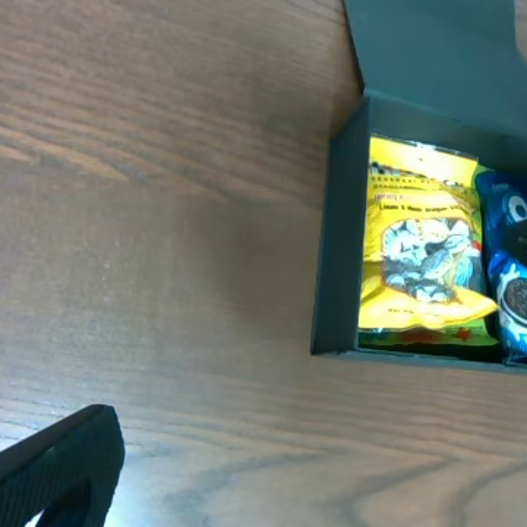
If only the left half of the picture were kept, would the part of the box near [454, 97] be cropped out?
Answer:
yes
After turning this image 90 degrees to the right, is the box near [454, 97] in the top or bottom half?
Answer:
bottom
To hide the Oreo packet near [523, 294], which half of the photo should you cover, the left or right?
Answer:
right
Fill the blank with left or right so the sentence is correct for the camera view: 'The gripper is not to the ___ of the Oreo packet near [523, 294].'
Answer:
right
